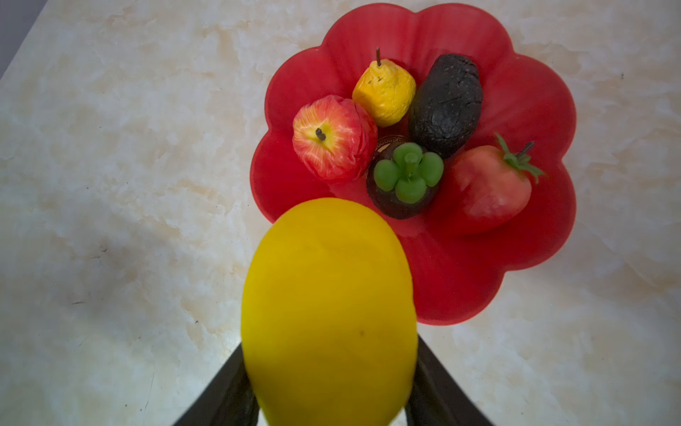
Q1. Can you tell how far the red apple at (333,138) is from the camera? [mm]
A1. about 179 millimetres

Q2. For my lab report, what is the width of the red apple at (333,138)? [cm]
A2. about 6.6 centimetres

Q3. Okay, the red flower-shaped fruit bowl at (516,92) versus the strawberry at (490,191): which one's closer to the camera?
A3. the strawberry

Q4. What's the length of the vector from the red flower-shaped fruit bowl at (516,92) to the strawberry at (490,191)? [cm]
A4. about 9.4 centimetres

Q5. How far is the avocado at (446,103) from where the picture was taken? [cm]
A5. about 18.9 centimetres

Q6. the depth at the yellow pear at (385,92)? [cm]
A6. about 20.1 centimetres

